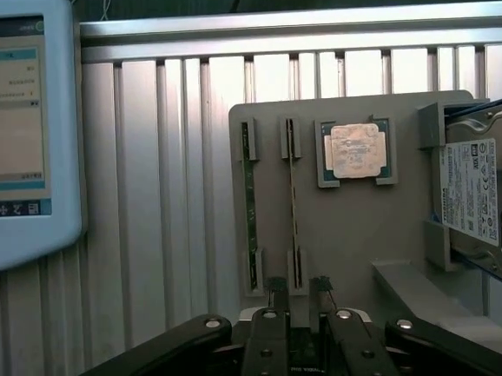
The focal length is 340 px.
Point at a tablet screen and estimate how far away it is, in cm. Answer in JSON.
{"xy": [32, 125], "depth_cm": 28.0}
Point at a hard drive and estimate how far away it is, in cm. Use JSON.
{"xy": [496, 194], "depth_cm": 19.2}
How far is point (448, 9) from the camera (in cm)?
29.2
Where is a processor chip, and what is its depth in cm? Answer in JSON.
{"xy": [354, 149], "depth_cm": 27.7}
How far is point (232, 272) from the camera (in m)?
0.304
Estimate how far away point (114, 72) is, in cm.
31.1
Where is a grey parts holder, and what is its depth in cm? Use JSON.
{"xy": [345, 237], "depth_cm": 29.2}
